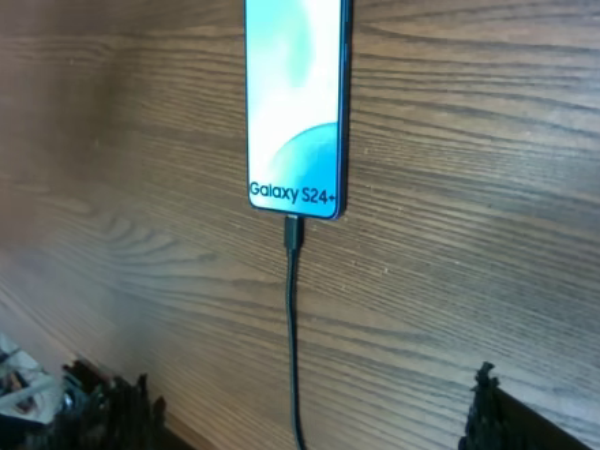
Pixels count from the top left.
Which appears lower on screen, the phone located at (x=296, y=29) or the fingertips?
the fingertips
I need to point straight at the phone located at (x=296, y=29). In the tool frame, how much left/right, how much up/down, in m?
left by 0.011 m / up by 0.078 m
